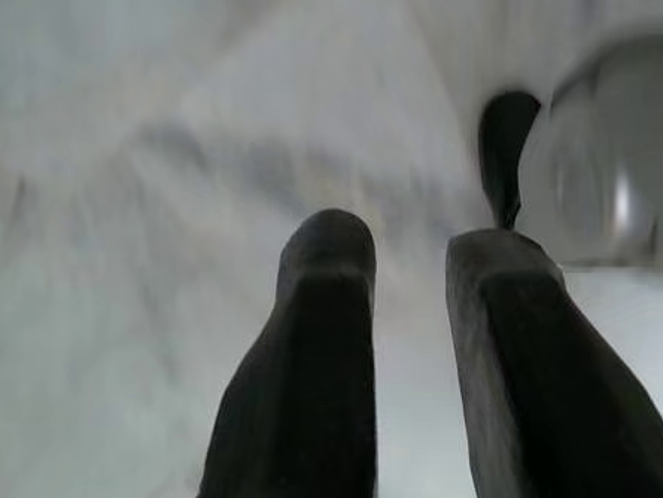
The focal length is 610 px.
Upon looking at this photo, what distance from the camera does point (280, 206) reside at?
0.640 m

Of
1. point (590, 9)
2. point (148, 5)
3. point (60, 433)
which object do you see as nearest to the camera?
point (590, 9)

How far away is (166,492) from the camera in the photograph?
72.1cm

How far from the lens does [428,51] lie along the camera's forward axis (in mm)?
588

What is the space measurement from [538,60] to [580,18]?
56mm

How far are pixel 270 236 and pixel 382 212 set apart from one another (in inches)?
4.82

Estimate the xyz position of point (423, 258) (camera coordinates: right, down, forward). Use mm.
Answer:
(97, 11, 621)

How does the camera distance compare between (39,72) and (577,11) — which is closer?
(577,11)

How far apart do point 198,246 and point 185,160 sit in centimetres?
9.4

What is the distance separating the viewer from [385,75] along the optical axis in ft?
1.966

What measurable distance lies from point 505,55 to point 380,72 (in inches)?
4.93

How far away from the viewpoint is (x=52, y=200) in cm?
68.8

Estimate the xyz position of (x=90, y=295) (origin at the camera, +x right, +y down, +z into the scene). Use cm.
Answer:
(-27.0, 5.3, 69.8)

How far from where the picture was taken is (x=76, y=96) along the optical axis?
26.18 inches

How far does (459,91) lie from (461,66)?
0.99 inches

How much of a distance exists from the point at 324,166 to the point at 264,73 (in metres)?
0.115

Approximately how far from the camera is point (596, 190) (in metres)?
0.239

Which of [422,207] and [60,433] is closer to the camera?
[422,207]

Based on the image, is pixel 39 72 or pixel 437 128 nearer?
pixel 437 128

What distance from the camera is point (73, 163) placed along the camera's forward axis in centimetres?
67.7

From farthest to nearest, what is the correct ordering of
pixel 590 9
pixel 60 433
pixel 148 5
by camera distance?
pixel 60 433
pixel 148 5
pixel 590 9

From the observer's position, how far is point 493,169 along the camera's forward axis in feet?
1.885

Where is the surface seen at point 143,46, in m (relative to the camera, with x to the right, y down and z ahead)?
(-0.199, -0.215, 0.643)
